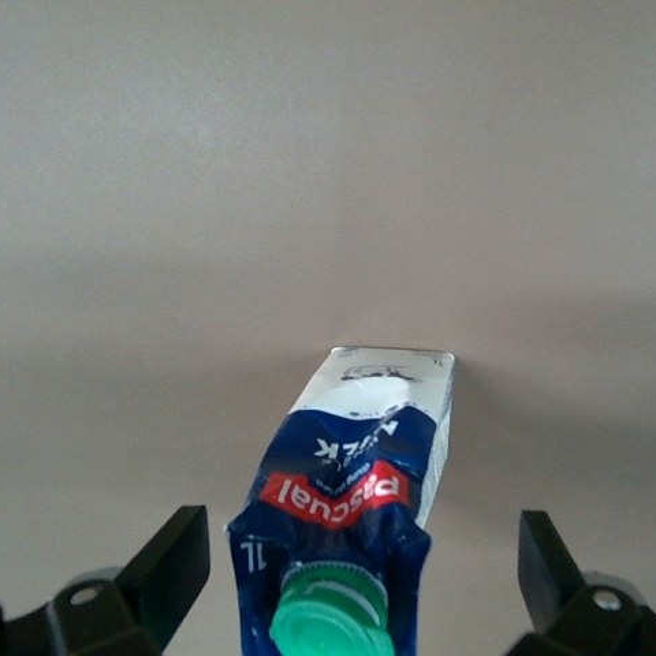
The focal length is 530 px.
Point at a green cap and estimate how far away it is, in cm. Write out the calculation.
Position in the image: (332, 614)
Edges: (278, 608), (386, 608)
Size in the image = 386 − 278 = 108 px
True size ≈ 2.9 cm
Distance from the camera = focal length × true size / size in the image = 530 × 2.9 / 108 = 14.2 cm
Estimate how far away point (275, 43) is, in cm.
28.8
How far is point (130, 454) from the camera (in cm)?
36.1
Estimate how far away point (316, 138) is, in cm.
29.7
